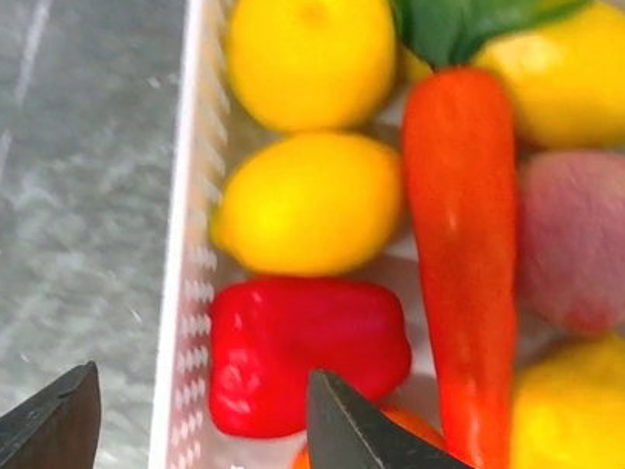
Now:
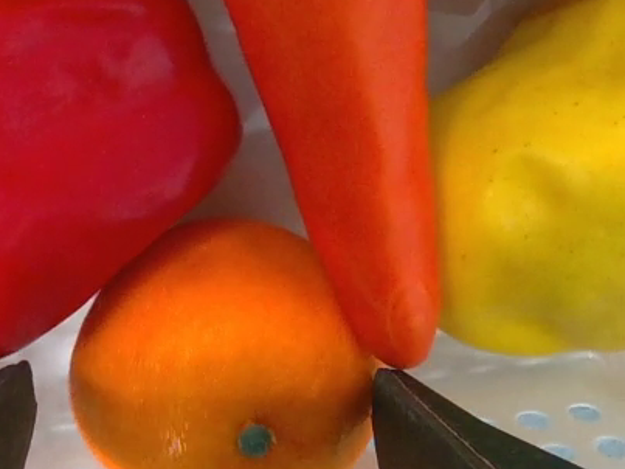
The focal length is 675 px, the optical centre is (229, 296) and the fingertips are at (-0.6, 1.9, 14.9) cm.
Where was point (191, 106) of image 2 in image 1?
[390, 347]
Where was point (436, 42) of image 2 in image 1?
[518, 347]
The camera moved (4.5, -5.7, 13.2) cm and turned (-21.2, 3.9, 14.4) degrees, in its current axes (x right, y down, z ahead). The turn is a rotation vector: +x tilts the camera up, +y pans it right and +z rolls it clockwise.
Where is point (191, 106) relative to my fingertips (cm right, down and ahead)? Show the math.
In image 1: (390, 347)
Lens distortion: small
Without the rotation = (390, 347) rotated by (21.2, -3.9, -14.4) degrees = (325, 56)
Parallax in x = 325 - 191 = 134 px
Pixels from centre = 325 - 229 = 96 px
Depth = (focal length * move right - pixels from centre * move ahead) / parallax = (675 * 4.5 - 96 * 13.2) / 134 = (3037.5 - 1267.2) / 134 = 1770.3 / 134 = 13.2 cm
Right of the camera = (x - centre x) * depth / focal length = (191 - 229) * 13.2 / 675 = -0.7 cm
Down from the camera = (y - centre y) * depth / focal length = (106 - 296) * 13.2 / 675 = -3.7 cm
Offset = (right, down, depth) - fingertips = (-0.7, -3.7, 13.2) - (-0.6, 1.9, 14.9) = (-0.1, -5.6, -1.7) cm
Between the fingers? no
